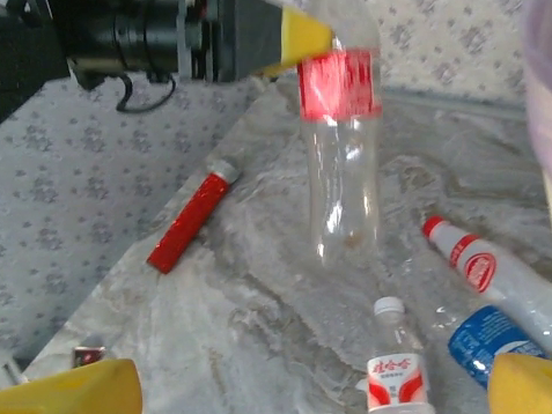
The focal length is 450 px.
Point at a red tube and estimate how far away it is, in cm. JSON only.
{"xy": [188, 224], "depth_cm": 74.0}
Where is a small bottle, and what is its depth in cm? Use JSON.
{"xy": [396, 381], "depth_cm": 42.4}
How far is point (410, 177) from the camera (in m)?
0.646
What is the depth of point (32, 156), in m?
0.714
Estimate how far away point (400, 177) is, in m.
0.653
